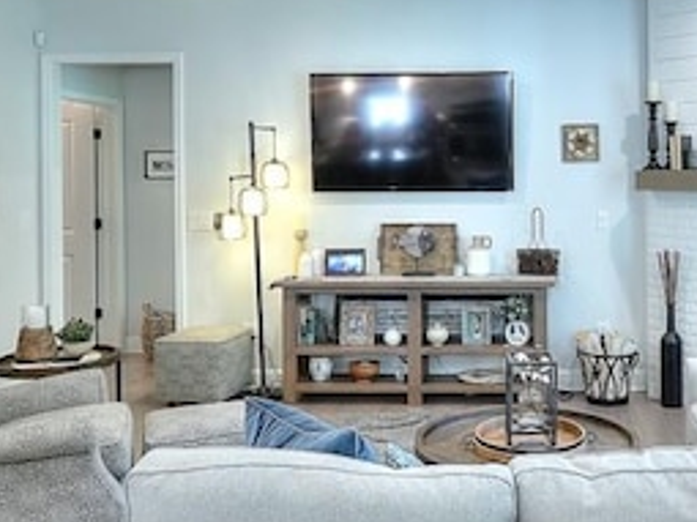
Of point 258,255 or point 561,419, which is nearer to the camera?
point 561,419

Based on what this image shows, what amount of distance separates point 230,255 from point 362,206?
0.97 m

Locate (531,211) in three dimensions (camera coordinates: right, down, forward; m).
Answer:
(1.22, -0.33, 5.40)

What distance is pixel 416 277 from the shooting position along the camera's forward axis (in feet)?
17.7

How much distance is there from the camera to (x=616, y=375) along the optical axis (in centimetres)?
500

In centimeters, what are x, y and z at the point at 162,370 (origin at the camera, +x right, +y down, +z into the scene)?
(-108, 65, 551)

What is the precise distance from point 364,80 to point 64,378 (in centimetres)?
266

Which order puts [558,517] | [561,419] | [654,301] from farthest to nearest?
[654,301] → [561,419] → [558,517]

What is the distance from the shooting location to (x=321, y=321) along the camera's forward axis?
5.62 metres

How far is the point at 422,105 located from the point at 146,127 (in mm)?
2778

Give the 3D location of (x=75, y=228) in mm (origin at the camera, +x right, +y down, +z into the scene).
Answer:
(-2057, -284, 7079)

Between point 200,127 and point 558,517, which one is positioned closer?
point 558,517

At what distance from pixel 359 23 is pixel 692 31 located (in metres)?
2.16

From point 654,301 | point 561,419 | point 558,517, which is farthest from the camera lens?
point 654,301

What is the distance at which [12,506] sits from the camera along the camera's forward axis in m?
3.11

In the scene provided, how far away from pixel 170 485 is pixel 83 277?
18.7 ft

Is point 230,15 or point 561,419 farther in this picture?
point 230,15

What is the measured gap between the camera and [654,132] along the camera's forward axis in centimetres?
503

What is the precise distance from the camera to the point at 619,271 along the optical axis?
5333 mm

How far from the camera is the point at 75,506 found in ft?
10.2

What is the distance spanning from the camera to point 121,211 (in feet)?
23.9

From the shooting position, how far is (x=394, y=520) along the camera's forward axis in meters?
1.61

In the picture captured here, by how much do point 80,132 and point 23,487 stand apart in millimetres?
4425
